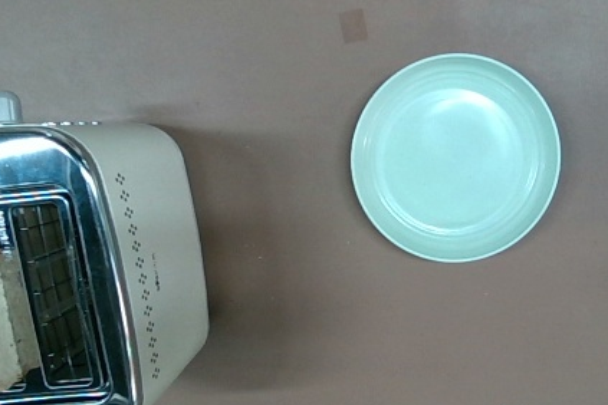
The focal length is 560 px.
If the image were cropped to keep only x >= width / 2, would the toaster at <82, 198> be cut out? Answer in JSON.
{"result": "yes"}
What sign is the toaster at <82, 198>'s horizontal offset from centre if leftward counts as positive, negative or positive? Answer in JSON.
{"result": "positive"}
